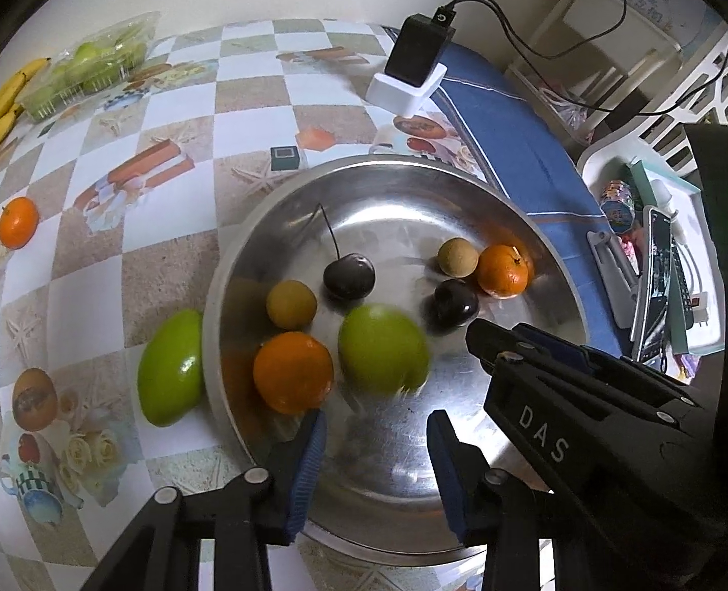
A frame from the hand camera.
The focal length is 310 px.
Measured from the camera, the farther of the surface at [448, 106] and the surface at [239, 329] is the surface at [448, 106].
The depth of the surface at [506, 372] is 0.08 m.
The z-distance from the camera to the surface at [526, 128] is 0.33 m.
